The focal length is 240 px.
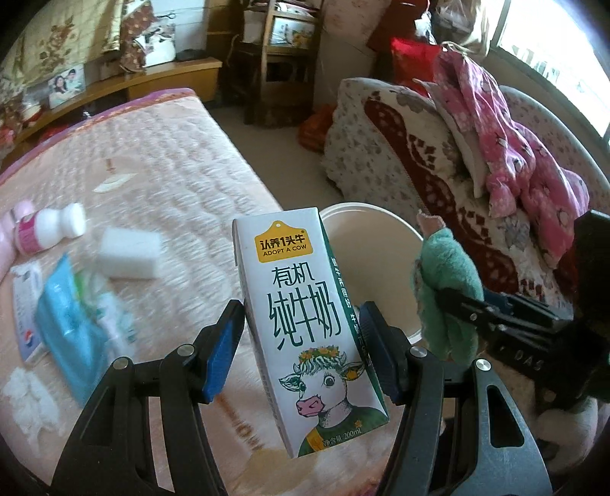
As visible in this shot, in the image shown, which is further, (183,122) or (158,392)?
(183,122)

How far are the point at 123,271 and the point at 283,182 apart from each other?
2.973 ft

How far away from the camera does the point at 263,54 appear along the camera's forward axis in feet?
2.969

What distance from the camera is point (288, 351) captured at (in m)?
0.089

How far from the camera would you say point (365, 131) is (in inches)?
27.69

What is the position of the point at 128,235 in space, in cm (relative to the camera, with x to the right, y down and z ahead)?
(-14.5, -1.2, 15.8)

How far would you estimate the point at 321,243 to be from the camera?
112 millimetres

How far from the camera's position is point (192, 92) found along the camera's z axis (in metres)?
0.478

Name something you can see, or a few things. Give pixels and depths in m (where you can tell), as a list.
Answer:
- cloth (450, 262): 0.155 m
- white block (130, 252): 0.154 m
- crumpled tissue (31, 397)
- white-and-pink bottle (50, 229)
- bin (378, 244): 0.483 m
- blue packet (69, 316)

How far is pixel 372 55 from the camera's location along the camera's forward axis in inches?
42.59

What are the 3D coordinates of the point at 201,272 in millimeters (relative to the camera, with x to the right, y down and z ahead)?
(-92, 21, 201)

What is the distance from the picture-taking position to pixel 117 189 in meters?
0.238

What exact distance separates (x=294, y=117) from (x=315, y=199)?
27.19 inches

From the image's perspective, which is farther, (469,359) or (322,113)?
(322,113)

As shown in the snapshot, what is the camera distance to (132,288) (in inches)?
6.85

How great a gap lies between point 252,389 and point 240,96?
1608 millimetres

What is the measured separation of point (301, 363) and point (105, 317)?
143 millimetres

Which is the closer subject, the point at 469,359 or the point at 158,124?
the point at 469,359
